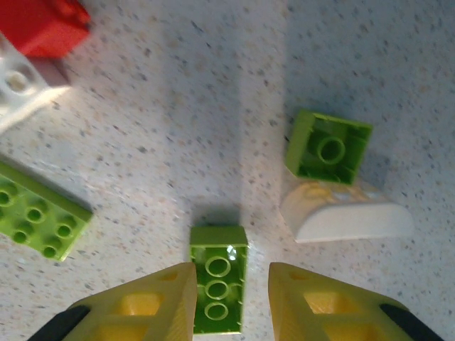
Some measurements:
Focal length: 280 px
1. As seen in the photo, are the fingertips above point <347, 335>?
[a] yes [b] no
a
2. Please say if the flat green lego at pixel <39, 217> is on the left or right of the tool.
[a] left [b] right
a
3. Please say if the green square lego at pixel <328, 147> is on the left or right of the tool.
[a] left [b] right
b
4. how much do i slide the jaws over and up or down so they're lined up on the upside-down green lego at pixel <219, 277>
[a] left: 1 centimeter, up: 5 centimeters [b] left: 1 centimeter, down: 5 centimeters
b
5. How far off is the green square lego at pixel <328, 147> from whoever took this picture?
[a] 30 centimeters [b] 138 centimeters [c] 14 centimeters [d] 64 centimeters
c
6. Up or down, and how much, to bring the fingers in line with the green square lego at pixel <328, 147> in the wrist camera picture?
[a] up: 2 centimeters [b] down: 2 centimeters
a
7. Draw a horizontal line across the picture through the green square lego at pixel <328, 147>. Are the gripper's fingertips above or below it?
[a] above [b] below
b
